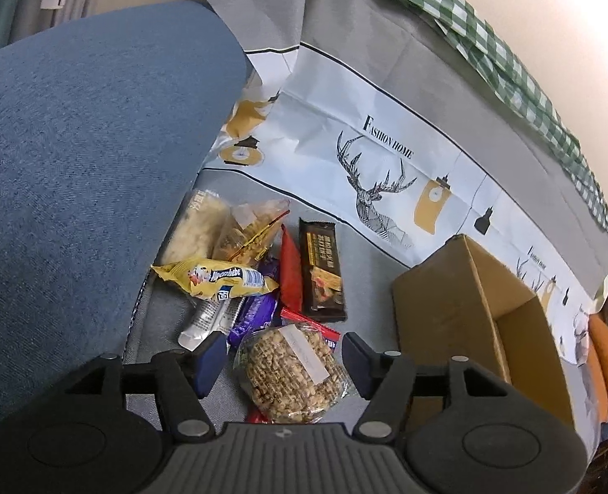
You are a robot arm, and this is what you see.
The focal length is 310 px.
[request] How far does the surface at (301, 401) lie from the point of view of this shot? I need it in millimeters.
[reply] 214
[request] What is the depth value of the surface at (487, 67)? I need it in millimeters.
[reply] 448
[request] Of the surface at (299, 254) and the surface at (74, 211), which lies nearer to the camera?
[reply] surface at (74, 211)
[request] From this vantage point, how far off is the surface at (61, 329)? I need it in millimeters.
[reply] 78
